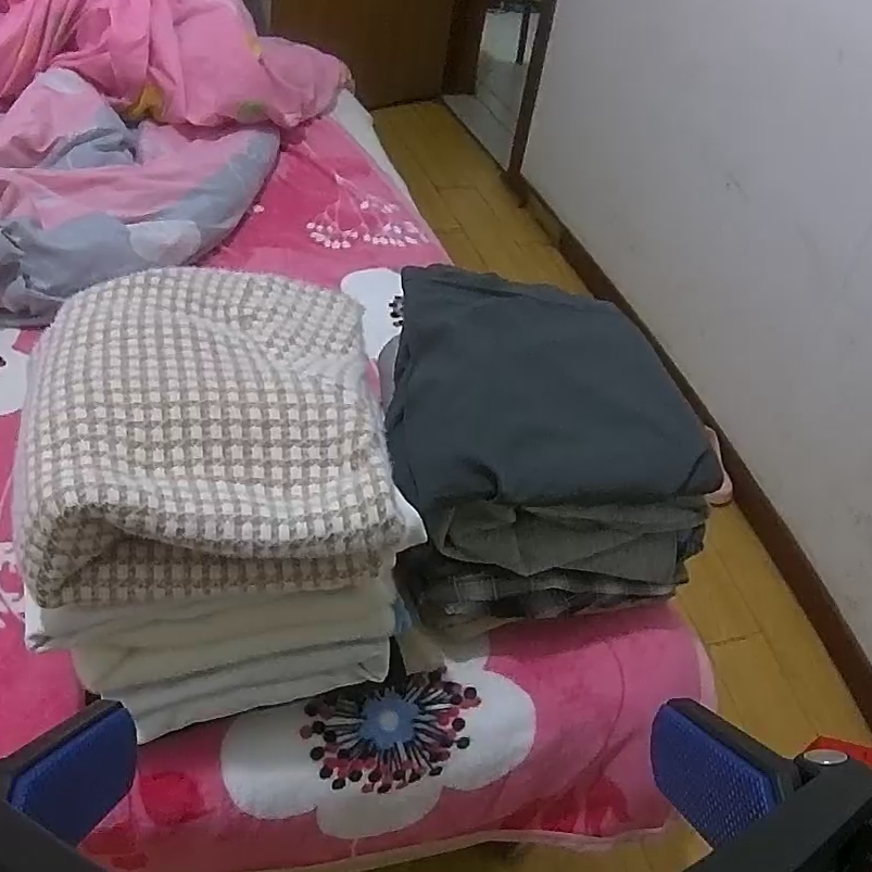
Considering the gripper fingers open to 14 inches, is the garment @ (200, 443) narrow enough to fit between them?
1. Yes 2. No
1. Yes
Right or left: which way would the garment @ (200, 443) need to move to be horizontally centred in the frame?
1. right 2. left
1. right
